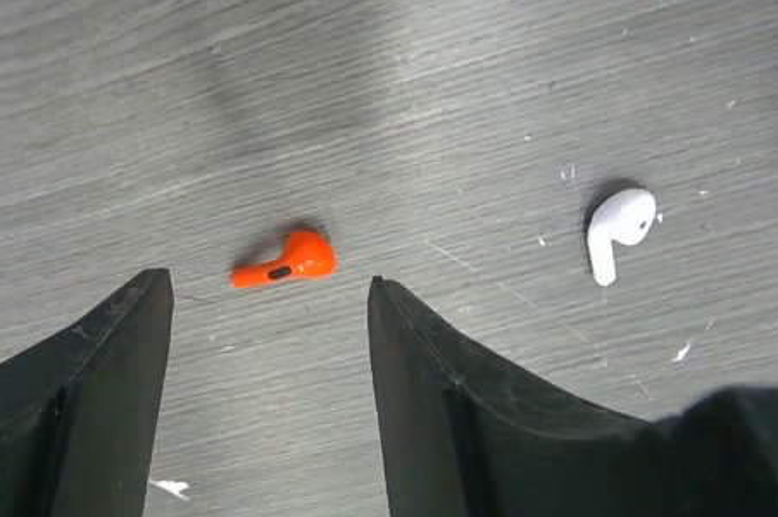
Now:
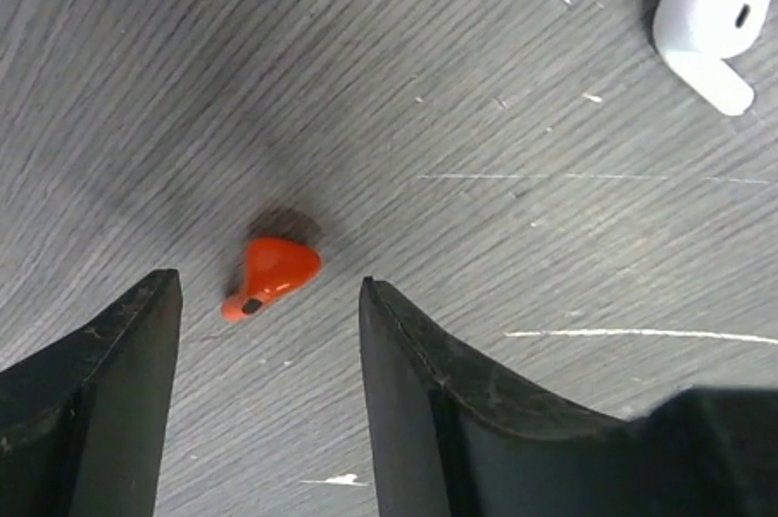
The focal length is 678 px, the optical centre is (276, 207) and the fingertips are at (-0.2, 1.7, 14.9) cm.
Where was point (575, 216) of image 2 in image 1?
[485, 314]
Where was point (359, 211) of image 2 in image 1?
[375, 246]
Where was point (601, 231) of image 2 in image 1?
[493, 333]
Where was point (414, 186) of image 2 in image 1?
[416, 247]
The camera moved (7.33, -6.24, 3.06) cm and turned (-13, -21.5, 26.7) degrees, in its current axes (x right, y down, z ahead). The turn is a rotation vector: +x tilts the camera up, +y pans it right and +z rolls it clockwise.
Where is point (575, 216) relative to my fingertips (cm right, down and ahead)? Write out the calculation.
In image 1: (485, 314)
Lens distortion: small
Without the rotation = (485, 314) rotated by (13, 21.5, -26.7) degrees = (807, -29)
Disparity in y = -29 − 216 = -245 px
Pixels from centre = -29 − 207 = -236 px
Depth = (focal length × move down − pixels from centre × move ahead) ÷ disparity = (678 × (-6.24) − (-236) × 3.06) ÷ (-245) = (-4230.72 − (-722.16)) ÷ (-245) = -3508.56 ÷ (-245) = 14.3 cm
Right of the camera = (x − centre x) × depth ÷ focal length = (575 − 276) × 14.3 ÷ 678 = 6.3 cm
Down from the camera = (y − centre y) × depth ÷ focal length = (216 − 207) × 14.3 ÷ 678 = 0.2 cm
Offset = (right, down, depth) − fingertips = (6.3, 0.2, 14.3) − (-0.2, 1.7, 14.9) = (6.5, -1.5, -0.6) cm
Between the fingers? no
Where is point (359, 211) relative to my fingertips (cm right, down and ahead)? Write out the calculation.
In image 1: (375, 246)
Lens distortion: small
Without the rotation = (375, 246) rotated by (13, 21.5, -26.7) degrees = (630, -34)
Disparity in x = 630 − 359 = 271 px
Pixels from centre = 630 − 276 = 354 px
Depth = (focal length × move right − pixels from centre × move ahead) ÷ disparity = (678 × 7.33 − 354 × 3.06) ÷ 271 = (4969.74 − 1083.24) ÷ 271 = 3886.5 ÷ 271 = 14.3 cm
Right of the camera = (x − centre x) × depth ÷ focal length = (359 − 276) × 14.3 ÷ 678 = 1.8 cm
Down from the camera = (y − centre y) × depth ÷ focal length = (211 − 207) × 14.3 ÷ 678 = 0.1 cm
Offset = (right, down, depth) − fingertips = (1.8, 0.1, 14.3) − (-0.2, 1.7, 14.9) = (2.0, -1.6, -0.6) cm
Between the fingers? maybe
